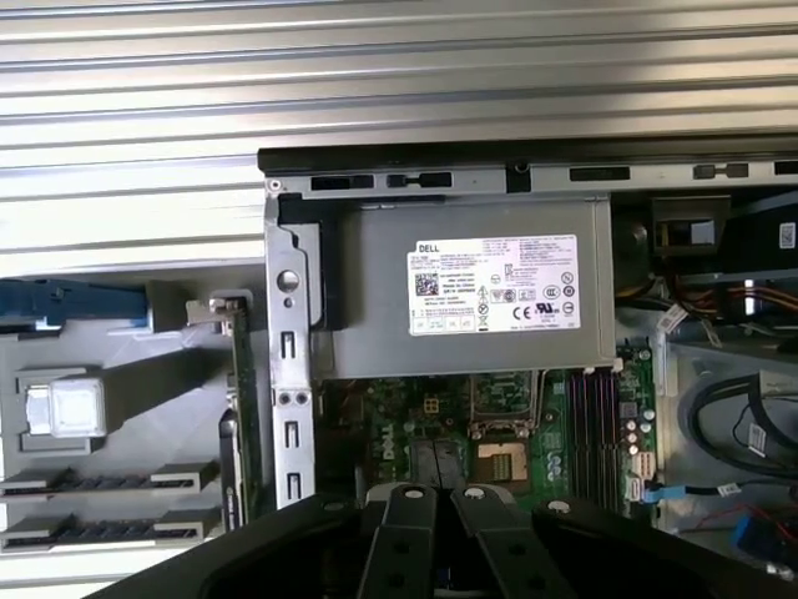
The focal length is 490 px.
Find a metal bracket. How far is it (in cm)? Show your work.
Location: (287, 261)
Endpoints: (270, 343), (310, 342)
Apparent span = sqrt((310 - 270)**2 + (343 - 342)**2) = 40 px
True span ~ 1.7 cm
Distance from the camera = focal length * true span / apparent span = 490 * 1.7 / 40 = 20.8 cm
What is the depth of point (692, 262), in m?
0.313
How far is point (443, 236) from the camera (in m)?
0.223
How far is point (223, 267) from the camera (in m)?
0.374
